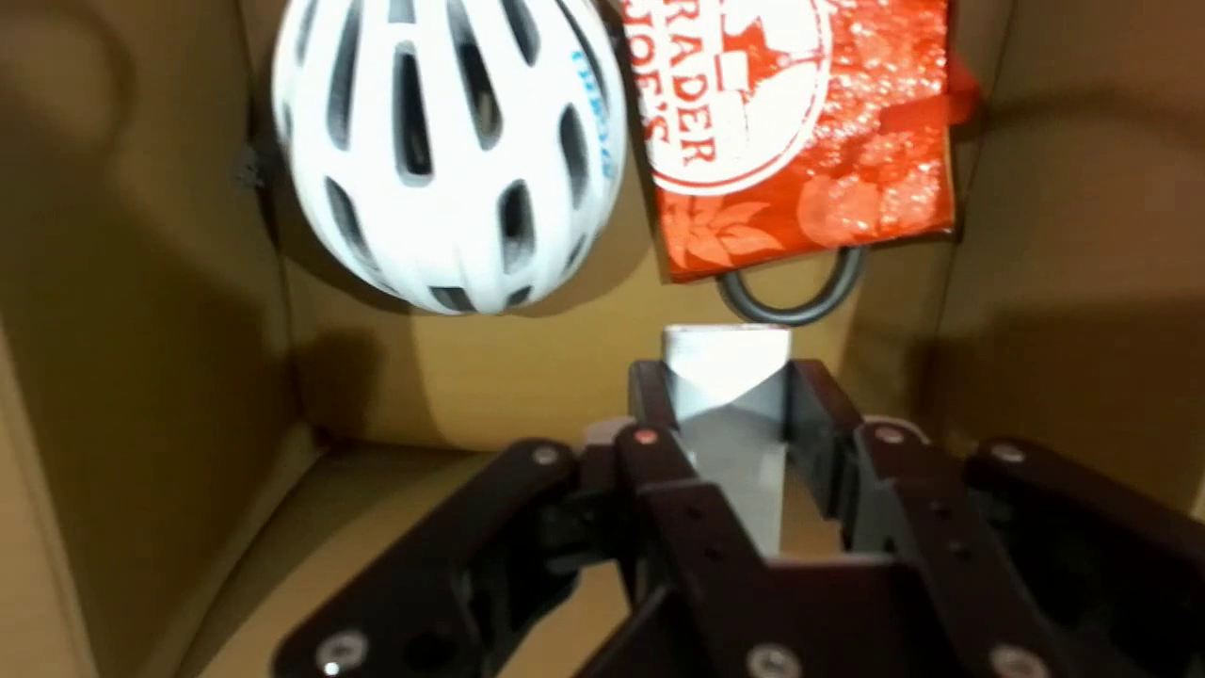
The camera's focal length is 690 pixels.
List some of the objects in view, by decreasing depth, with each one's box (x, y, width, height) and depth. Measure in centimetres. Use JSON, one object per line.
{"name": "black ring", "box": [718, 248, 148, 79], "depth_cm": 53.4}
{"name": "cardboard box", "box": [0, 0, 1205, 678], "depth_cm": 46.7}
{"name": "red Trader Joe's bag", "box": [622, 0, 347, 282], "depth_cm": 45.3}
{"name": "white bicycle helmet", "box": [272, 0, 355, 315], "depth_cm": 36.6}

